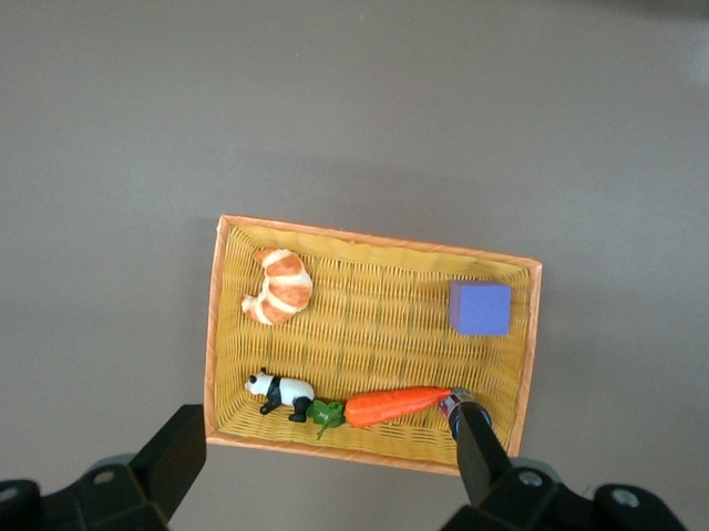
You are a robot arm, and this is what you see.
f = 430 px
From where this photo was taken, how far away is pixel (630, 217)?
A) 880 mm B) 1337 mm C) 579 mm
C) 579 mm
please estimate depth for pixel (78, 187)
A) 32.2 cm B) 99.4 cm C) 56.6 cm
C) 56.6 cm
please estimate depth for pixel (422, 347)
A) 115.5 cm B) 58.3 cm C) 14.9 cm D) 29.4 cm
B) 58.3 cm
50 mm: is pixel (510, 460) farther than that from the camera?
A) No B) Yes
B) Yes
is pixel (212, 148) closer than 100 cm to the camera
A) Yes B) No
A) Yes
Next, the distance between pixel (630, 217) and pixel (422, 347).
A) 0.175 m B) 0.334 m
B) 0.334 m
